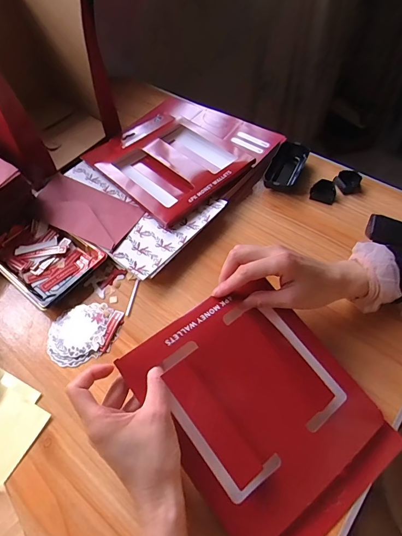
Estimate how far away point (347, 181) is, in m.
0.559
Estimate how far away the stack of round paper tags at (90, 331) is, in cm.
44.7
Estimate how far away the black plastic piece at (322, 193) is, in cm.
55.8
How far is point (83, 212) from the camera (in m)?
0.531
